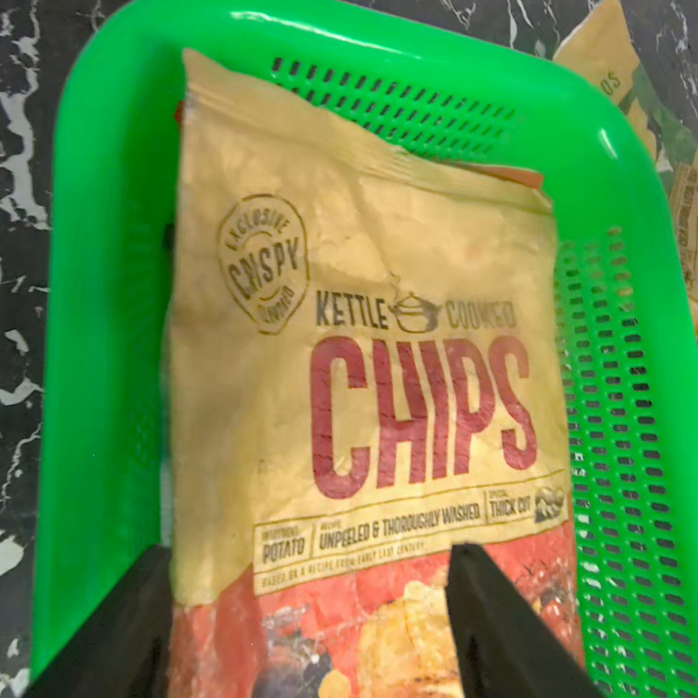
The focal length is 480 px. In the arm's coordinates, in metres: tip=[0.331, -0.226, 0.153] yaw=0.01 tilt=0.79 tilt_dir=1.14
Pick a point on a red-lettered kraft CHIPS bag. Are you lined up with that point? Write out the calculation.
Red-lettered kraft CHIPS bag: at (367, 402)
Spot straight below the gripper: (240, 515)
Error right in the image ≈ 0.048 m
Error up in the image ≈ 0.033 m
Image right, in the arm's axes = (cos(yaw), sin(yaw)) = (cos(0.01), sin(0.01)) = (1.000, 0.010)
Image up, in the arm's axes = (-sin(yaw), cos(yaw)) = (-0.010, 1.000)
Move = error right × image right + error up × image up = 0.048 × (1.000, 0.010) + 0.033 × (-0.010, 1.000) = (0.048, 0.033) m
New position = tip + move = (0.331, -0.226) + (0.048, 0.033) = (0.379, -0.193) m
Distance to move = √(0.048² + 0.033²) = 0.058 m
Lined up (within 0.02 m)? 0.058 ≥ 0.02, so no
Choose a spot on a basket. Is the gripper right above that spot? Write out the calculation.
Basket: at (454, 96)
Spot straight below the gripper: (240, 515)
Error right in the image ≈ 0.091 m
Error up in the image ≈ 0.159 m
Image right, in the arm's axes = (cos(yaw), sin(yaw)) = (cos(0.01), sin(0.01)) = (1.000, 0.010)
Image up, in the arm's axes = (-sin(yaw), cos(yaw)) = (-0.010, 1.000)
Move = error right × image right + error up × image up = 0.091 × (1.000, 0.010) + 0.159 × (-0.010, 1.000) = (0.089, 0.160) m
New position = tip + move = (0.331, -0.226) + (0.089, 0.160) = (0.420, -0.066) m
Distance to move = √(0.089² + 0.160²) = 0.183 m
Lined up (within 0.02 m)? 0.183 ≥ 0.02, so no
